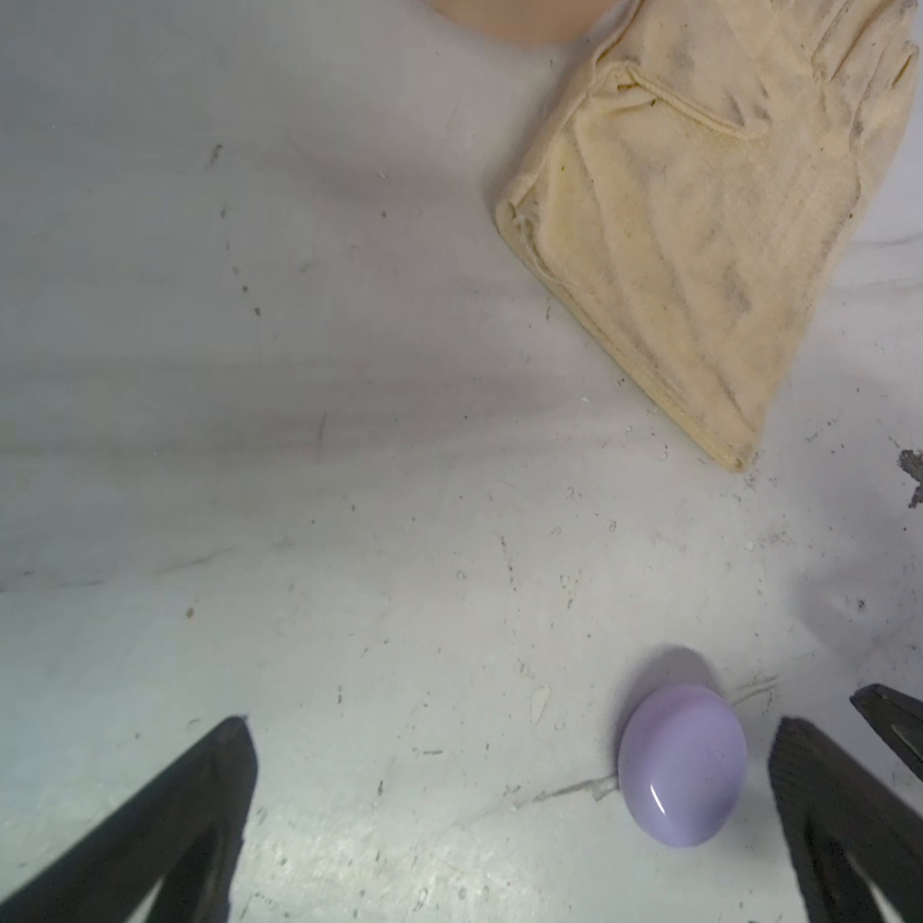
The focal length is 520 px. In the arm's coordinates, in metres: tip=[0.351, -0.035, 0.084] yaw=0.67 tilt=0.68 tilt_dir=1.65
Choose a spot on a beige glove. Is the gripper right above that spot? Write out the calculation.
Beige glove: at (689, 194)
Where the gripper would land: (420, 653)
Offset right in the picture: about 0.098 m
Offset up in the picture: about 0.151 m
Picture right, in the arm's axes = (cos(yaw), sin(yaw)) = (cos(0.67), sin(0.67)) = (0.784, 0.621)
Picture up, in the arm's axes = (-sin(yaw), cos(yaw)) = (-0.621, 0.784)
Move = offset right * picture right + offset up * picture up = 0.098 * (0.784, 0.621) + 0.151 * (-0.621, 0.784) = (-0.017, 0.179) m
New position = tip + move = (0.351, -0.035) + (-0.017, 0.179) = (0.334, 0.144) m
Length of the move = sqrt((-0.017)^2 + 0.179^2) = 0.180 m
Lined up (within 0.02 m)? 0.180 >= 0.02, so no
